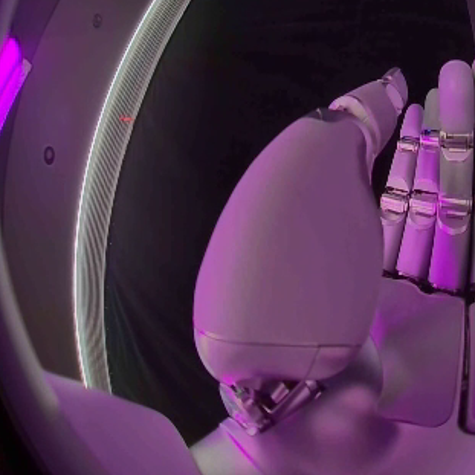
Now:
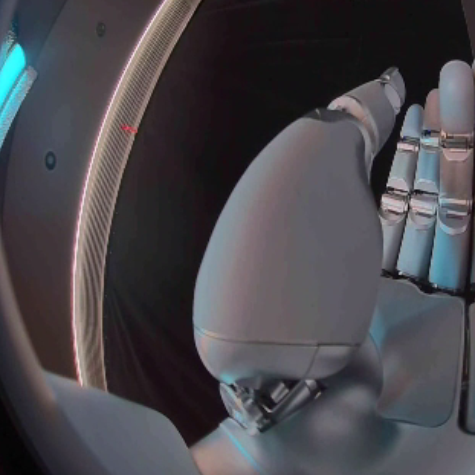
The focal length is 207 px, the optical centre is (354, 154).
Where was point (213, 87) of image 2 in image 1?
[210, 74]
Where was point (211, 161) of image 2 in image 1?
[209, 147]
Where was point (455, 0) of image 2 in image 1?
out of view
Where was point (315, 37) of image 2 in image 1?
[312, 19]
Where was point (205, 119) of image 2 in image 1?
[202, 106]
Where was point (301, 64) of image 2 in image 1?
[298, 47]
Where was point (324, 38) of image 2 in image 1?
[322, 21]
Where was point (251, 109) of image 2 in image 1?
[248, 94]
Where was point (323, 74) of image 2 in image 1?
[320, 56]
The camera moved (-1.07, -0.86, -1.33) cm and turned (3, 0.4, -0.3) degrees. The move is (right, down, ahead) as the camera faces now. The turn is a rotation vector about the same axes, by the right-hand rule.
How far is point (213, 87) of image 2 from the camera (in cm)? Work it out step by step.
In image 1: (210, 74)
Lens distortion: too large to triangulate
Depth ≈ 85.2 cm
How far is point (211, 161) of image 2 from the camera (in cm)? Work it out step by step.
In image 1: (209, 147)
Lens distortion: too large to triangulate
Depth ≈ 74.0 cm
